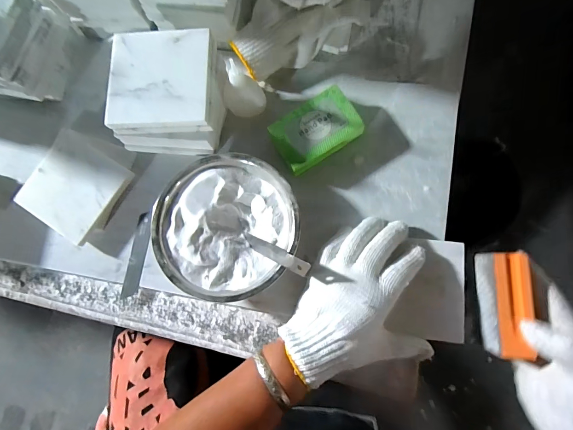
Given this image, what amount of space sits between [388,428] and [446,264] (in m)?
0.247

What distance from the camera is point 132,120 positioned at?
310 millimetres

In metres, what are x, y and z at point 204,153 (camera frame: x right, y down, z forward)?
(-0.086, -0.065, 0.339)

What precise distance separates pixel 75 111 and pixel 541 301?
557 mm

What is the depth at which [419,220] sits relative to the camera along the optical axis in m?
0.355

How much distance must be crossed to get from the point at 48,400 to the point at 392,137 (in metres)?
1.311

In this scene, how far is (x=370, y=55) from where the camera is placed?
394 mm

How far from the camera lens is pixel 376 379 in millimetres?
347

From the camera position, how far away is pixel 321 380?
0.290 meters

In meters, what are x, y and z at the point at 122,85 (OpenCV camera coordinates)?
(-0.159, -0.125, 0.311)

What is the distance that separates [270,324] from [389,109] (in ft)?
0.921

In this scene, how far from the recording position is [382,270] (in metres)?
0.309

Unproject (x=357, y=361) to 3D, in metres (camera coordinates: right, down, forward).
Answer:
(0.067, 0.137, 0.301)

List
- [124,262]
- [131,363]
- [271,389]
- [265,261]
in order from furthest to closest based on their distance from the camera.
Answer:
[131,363] > [124,262] > [265,261] > [271,389]

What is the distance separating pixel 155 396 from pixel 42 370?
922 millimetres

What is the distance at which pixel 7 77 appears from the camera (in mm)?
342

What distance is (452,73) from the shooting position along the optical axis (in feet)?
1.279

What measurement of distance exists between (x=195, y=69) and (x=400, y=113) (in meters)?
0.231

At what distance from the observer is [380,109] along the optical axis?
379 mm

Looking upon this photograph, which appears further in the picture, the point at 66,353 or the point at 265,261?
the point at 66,353

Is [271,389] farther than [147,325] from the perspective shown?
No

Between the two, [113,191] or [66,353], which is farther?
[66,353]

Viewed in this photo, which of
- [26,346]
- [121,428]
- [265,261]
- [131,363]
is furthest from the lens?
[26,346]
